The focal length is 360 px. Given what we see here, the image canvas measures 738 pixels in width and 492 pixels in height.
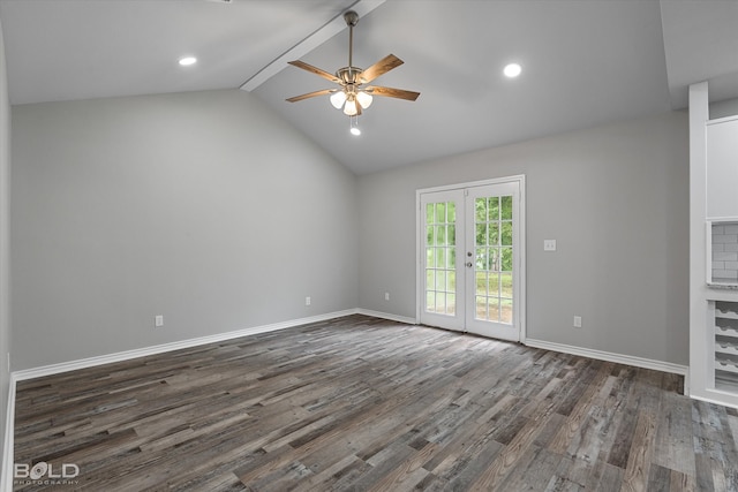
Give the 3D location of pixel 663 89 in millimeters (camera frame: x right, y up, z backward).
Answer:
(2637, 1404, -3201)

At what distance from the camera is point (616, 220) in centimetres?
375

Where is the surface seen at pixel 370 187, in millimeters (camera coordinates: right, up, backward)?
(30, 1013, -6160)

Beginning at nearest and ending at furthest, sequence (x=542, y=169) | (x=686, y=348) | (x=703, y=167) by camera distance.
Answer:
(x=703, y=167) < (x=686, y=348) < (x=542, y=169)

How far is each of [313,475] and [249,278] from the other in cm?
334

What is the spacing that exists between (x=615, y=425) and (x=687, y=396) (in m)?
0.98

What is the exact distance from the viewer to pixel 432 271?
17.7ft

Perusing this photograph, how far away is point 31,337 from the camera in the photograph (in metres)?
3.37

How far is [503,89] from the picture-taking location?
12.1 ft

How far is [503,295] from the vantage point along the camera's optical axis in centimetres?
461

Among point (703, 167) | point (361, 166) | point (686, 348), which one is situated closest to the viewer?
point (703, 167)

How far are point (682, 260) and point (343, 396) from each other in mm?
3387

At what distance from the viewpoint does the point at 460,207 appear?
197 inches

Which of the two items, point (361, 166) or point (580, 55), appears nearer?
point (580, 55)

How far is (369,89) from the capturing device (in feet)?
9.94

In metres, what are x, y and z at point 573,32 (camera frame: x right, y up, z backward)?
(1.67, 1.74, -2.92)

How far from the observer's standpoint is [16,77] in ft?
9.21

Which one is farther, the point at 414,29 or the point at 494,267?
the point at 494,267

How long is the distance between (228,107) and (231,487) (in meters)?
4.32

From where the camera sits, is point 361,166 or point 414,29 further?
point 361,166

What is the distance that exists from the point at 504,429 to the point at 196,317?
367 cm

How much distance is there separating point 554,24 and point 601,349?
3.21 meters

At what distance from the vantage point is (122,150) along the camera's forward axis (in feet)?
12.7
